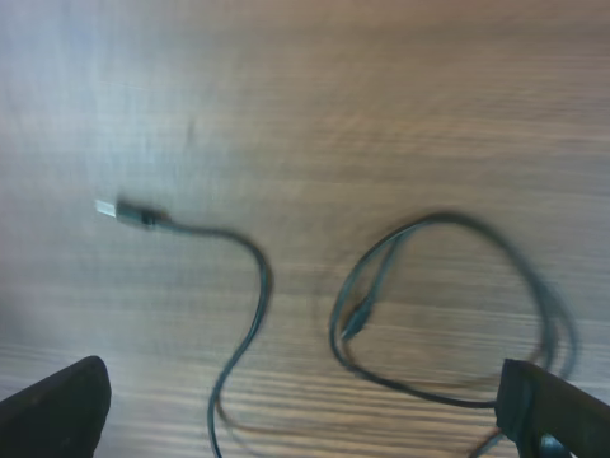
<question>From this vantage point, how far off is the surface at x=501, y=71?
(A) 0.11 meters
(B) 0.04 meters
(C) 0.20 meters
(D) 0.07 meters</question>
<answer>C</answer>
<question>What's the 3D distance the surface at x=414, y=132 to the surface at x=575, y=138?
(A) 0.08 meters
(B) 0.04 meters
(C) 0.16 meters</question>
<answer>A</answer>
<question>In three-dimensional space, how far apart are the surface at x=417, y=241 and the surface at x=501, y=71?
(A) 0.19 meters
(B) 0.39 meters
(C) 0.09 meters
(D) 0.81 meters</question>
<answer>C</answer>
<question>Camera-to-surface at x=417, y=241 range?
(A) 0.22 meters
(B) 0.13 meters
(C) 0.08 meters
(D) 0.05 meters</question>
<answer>A</answer>
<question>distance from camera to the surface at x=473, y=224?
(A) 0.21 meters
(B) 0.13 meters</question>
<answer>A</answer>
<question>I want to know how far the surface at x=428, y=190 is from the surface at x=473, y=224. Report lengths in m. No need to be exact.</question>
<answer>0.03 meters</answer>
